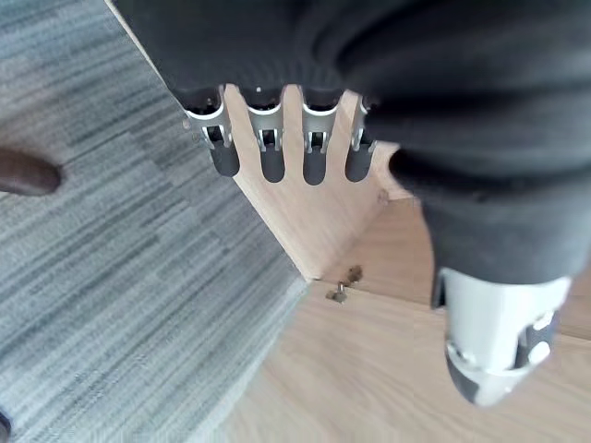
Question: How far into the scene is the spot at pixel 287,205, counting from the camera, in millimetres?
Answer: 670 mm

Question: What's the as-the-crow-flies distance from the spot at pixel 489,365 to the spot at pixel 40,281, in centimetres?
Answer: 63.7 cm

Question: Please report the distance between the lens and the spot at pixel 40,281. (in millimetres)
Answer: 469 mm

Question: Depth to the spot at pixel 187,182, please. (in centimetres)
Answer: 60.4 cm

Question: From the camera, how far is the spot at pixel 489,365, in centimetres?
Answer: 6.0 cm

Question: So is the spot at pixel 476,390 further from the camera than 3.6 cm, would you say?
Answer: Yes

